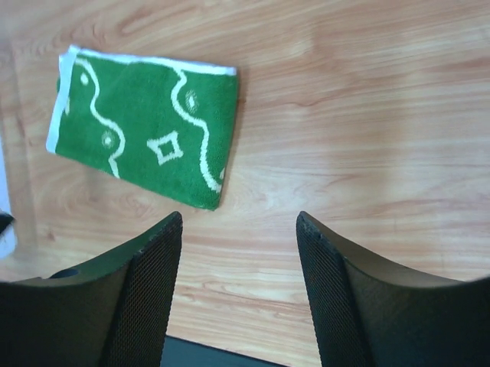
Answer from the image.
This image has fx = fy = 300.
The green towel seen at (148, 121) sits 30 centimetres from the camera.
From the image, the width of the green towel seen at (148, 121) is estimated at 13 centimetres.
